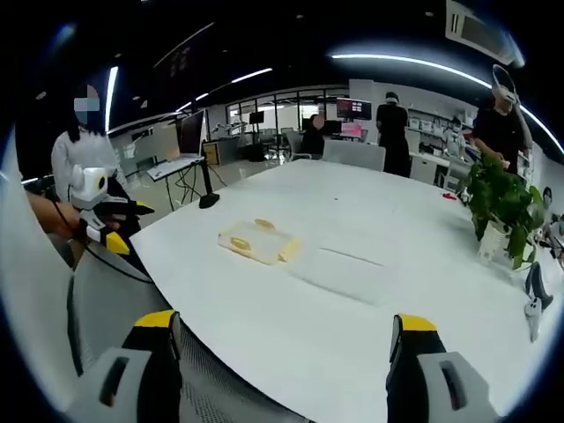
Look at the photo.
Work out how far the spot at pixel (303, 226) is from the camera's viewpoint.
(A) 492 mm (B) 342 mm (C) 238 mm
A
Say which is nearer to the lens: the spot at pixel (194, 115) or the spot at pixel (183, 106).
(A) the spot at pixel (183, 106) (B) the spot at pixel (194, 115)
B
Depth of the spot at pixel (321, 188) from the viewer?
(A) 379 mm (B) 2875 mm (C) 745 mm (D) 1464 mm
C
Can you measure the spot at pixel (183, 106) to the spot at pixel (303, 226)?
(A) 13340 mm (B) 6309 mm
B
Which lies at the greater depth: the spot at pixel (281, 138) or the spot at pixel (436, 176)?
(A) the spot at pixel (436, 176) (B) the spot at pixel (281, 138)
B
